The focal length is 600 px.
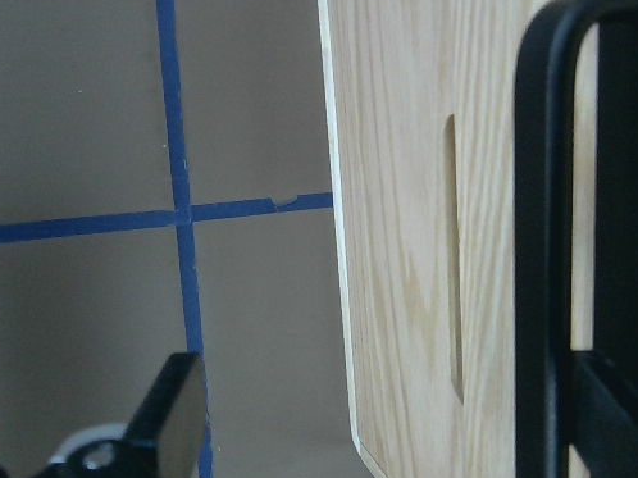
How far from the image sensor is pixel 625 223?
0.145m

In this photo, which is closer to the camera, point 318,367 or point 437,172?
point 437,172

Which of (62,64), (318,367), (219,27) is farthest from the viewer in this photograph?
(318,367)

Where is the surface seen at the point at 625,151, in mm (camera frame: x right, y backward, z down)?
(74, -142, -21)

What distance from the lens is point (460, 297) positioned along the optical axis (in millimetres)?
250

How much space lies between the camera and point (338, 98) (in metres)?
0.351

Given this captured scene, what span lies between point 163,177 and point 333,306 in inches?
5.43

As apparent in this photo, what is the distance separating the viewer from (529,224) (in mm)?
135

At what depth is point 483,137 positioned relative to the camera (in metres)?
0.217

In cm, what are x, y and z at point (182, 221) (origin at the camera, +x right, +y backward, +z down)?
(-8.1, -35.9, -1.1)

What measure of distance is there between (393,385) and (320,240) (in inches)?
4.06

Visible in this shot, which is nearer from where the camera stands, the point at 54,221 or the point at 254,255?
the point at 54,221

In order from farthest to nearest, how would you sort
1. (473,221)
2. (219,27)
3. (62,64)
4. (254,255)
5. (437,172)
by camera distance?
1. (254,255)
2. (219,27)
3. (62,64)
4. (437,172)
5. (473,221)

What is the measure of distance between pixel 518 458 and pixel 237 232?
0.823ft

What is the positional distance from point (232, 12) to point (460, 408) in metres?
0.248

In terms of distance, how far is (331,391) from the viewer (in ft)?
1.348

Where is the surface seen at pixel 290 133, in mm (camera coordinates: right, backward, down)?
(-18, -369, -65)

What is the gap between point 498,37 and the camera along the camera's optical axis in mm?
201

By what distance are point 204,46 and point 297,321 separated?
179 millimetres

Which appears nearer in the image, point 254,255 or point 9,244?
point 9,244

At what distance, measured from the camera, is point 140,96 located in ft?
1.110

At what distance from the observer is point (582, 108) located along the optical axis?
160 millimetres

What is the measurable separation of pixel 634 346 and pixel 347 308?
25.2 cm
